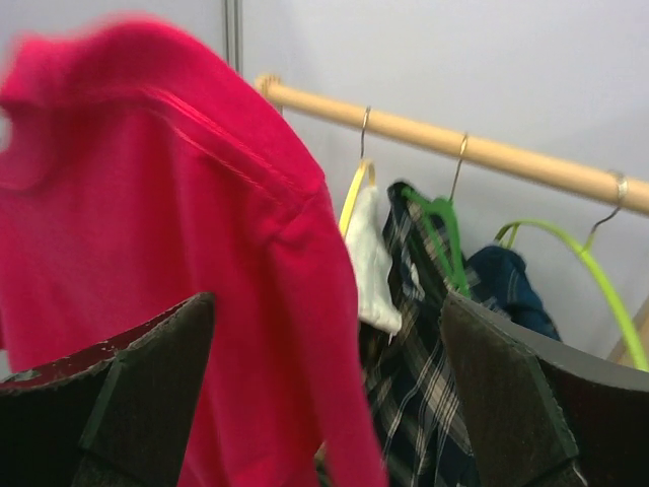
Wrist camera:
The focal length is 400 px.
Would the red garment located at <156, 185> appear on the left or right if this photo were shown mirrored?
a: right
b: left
a

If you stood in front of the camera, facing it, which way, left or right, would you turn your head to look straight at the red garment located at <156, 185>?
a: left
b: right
b

